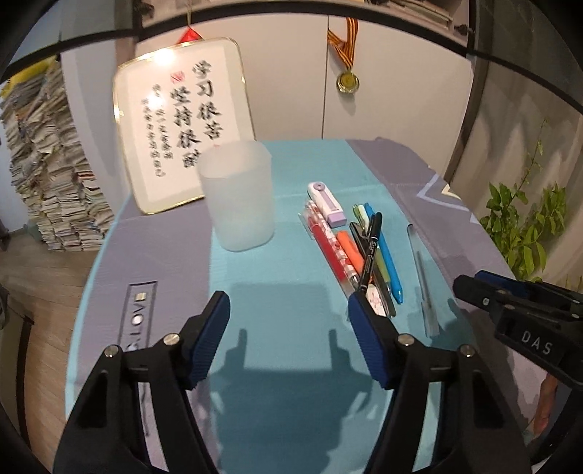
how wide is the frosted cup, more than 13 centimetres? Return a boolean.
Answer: False
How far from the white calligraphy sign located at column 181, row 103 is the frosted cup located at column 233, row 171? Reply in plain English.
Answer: 18.0 centimetres or so.
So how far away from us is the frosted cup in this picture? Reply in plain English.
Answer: The camera is 17.5 centimetres from the frosted cup.
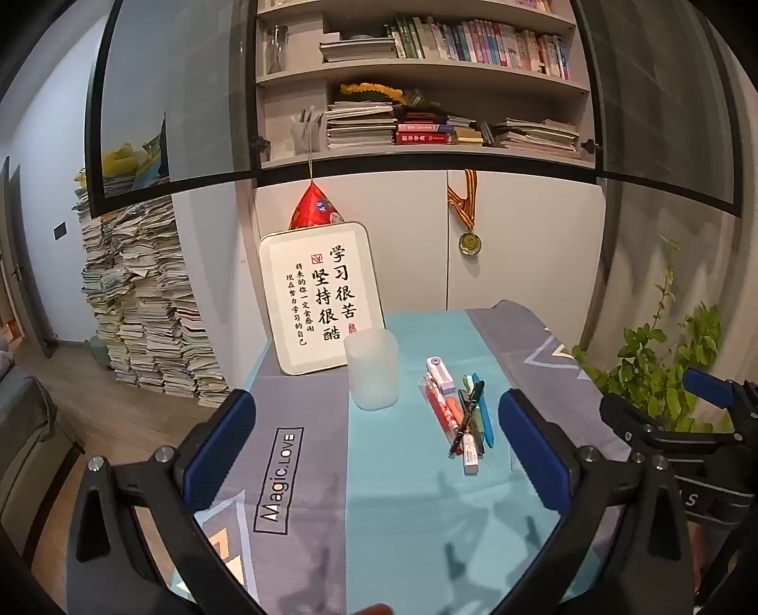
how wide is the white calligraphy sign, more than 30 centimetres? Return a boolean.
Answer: False
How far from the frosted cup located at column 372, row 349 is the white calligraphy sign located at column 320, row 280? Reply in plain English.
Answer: 17.3 centimetres or so.
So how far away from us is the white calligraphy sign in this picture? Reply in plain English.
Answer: The camera is 48.1 centimetres from the white calligraphy sign.
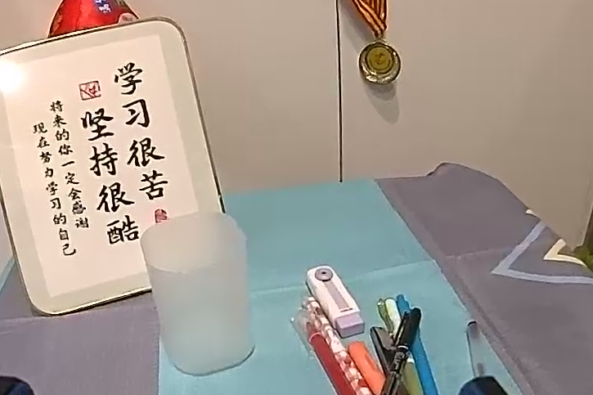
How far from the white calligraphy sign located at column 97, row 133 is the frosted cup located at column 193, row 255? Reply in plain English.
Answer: 17.5 centimetres or so.
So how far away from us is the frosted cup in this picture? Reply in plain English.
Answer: The camera is 31.9 centimetres from the frosted cup.
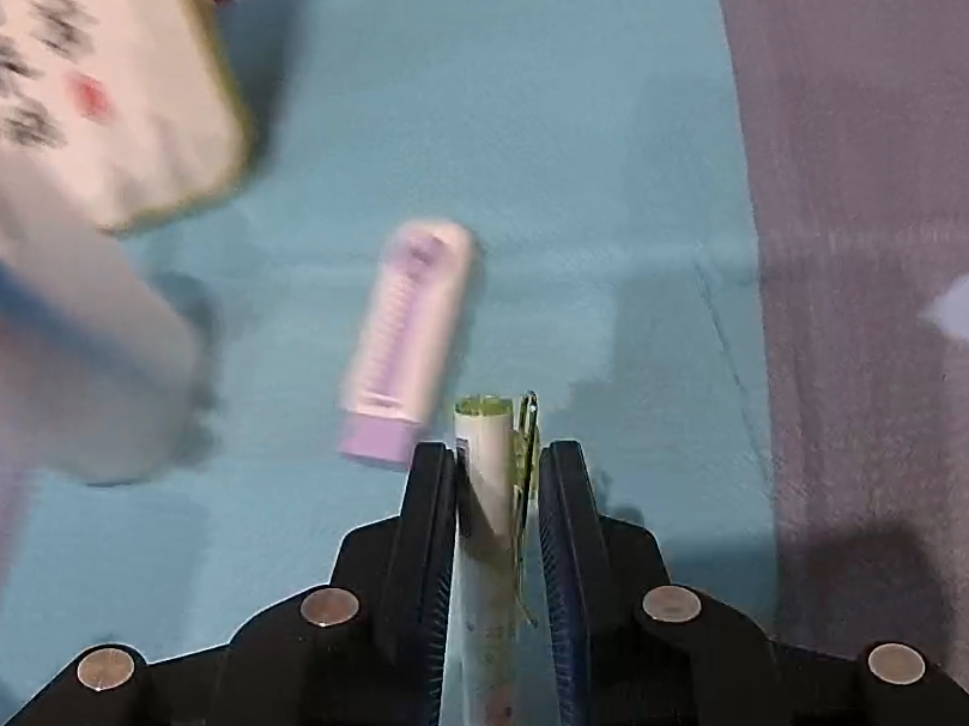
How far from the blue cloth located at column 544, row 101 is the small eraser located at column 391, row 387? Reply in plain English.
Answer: 12.8 centimetres or so.
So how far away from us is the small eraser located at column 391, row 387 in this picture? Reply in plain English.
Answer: The camera is 20.2 centimetres from the small eraser located at column 391, row 387.
